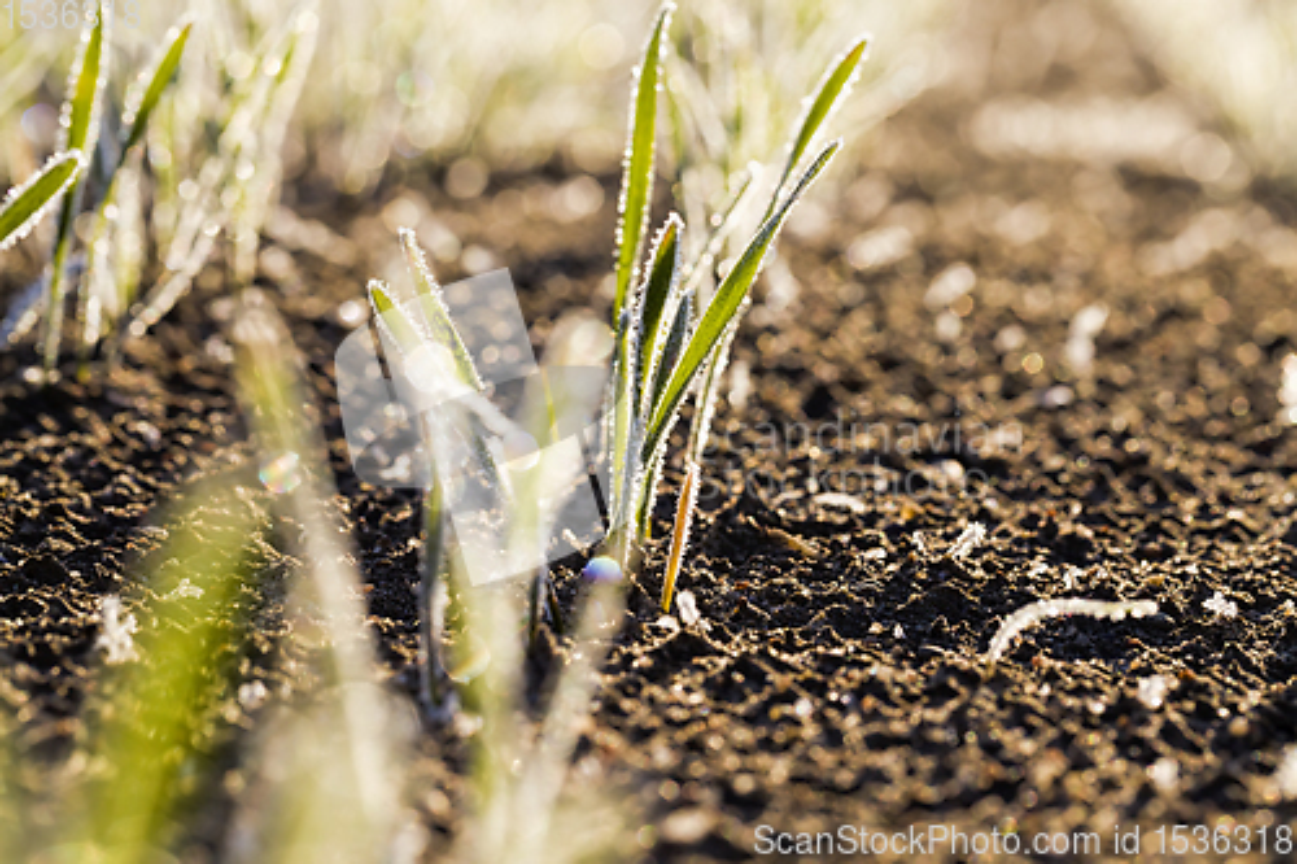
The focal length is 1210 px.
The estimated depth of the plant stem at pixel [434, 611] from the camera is 17.4 centimeters.
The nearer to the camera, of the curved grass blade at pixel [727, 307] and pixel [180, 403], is the curved grass blade at pixel [727, 307].
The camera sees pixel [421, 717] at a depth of 18.0 centimeters.
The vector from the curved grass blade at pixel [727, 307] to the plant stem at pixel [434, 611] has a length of 6.8 centimeters.
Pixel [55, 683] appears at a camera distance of 17.8 centimeters.
